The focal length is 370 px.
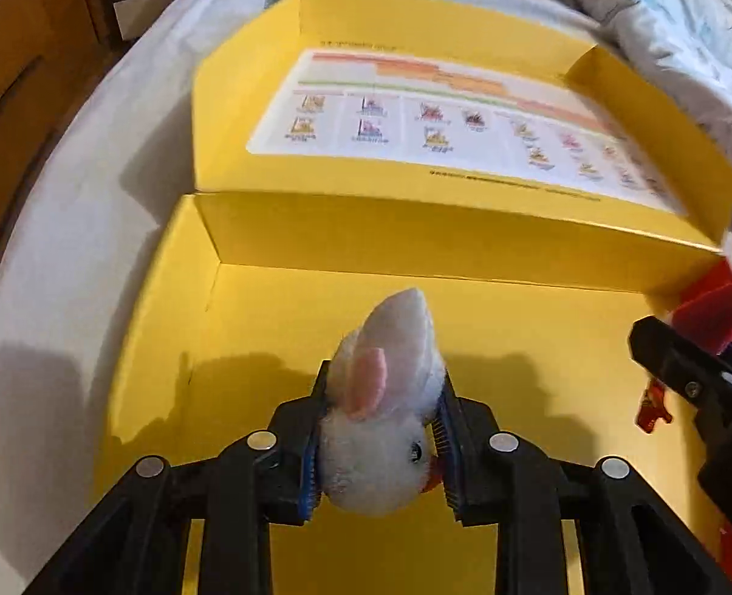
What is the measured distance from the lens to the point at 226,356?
172 millimetres

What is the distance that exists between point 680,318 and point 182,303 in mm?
215

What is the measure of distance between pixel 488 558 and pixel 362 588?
5.5 centimetres

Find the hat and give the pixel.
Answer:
(728, 301)

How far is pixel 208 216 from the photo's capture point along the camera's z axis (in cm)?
16.7

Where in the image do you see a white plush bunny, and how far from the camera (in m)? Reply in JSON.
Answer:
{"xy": [385, 405], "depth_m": 0.080}

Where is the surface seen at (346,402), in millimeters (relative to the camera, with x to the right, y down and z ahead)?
(-4, 24, 83)

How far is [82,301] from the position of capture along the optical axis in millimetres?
166

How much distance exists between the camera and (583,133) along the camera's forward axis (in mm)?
220

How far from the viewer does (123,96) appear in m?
0.252

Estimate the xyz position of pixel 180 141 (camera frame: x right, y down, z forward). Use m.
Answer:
(-0.126, -0.103, 0.215)

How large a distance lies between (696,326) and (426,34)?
32.6cm

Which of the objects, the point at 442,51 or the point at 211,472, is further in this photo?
the point at 442,51

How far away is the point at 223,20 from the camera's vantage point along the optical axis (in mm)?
305

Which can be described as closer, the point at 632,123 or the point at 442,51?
the point at 632,123

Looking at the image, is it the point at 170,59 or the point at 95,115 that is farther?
the point at 170,59

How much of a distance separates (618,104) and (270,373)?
0.372 m

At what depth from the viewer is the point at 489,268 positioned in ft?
0.626

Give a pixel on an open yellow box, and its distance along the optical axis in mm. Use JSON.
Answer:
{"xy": [279, 307], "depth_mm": 187}

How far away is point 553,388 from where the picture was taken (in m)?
0.169
